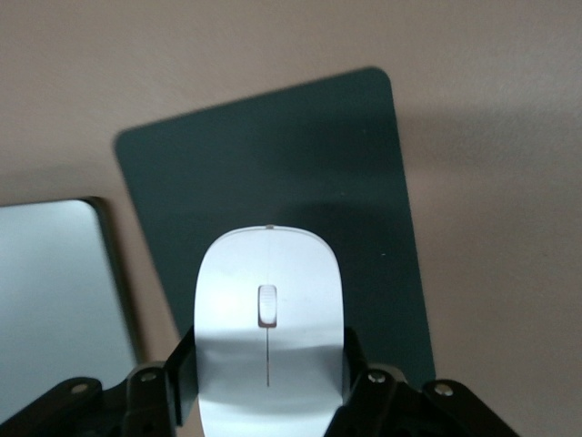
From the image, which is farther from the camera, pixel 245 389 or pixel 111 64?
pixel 111 64

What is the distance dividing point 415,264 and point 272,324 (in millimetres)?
119

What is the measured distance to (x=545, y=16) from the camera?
17.9 cm

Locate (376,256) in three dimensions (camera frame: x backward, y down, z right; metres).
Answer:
(-0.214, 0.021, 0.050)

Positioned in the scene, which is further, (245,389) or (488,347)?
(488,347)

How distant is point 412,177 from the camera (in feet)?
0.665

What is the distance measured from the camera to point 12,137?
0.207 metres

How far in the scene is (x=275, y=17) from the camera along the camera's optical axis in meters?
0.185

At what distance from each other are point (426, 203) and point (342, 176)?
52mm

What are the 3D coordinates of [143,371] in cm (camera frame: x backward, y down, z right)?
(-11.7, 5.0, -5.0)

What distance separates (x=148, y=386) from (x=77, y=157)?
0.520ft

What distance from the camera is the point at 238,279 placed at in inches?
5.08

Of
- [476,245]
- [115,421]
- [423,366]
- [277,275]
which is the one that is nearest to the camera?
[115,421]

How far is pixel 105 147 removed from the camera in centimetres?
20.6

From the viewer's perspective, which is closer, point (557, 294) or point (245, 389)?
point (245, 389)

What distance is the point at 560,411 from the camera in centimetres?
23.8

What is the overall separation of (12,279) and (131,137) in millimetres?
121

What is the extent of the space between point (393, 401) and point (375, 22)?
0.177m

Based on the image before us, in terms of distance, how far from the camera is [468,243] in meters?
0.211

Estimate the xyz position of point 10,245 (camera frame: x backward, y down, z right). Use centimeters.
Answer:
(-21.6, 1.4, -17.5)

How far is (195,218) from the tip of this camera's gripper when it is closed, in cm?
9.5

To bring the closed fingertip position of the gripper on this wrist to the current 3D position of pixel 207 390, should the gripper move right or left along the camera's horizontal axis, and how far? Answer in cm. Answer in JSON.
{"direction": "left", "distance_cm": 2.2}

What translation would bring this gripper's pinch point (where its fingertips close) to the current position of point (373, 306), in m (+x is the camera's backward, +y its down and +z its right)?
(-0.059, -0.009, 0.061)

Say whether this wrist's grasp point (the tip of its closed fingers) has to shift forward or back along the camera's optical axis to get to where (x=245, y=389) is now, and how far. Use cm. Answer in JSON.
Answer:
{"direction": "back", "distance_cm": 3.3}

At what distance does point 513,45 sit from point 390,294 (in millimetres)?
153

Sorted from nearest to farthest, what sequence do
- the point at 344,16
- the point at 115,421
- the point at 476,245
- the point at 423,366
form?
the point at 115,421
the point at 344,16
the point at 476,245
the point at 423,366

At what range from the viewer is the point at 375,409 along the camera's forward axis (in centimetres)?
9.3
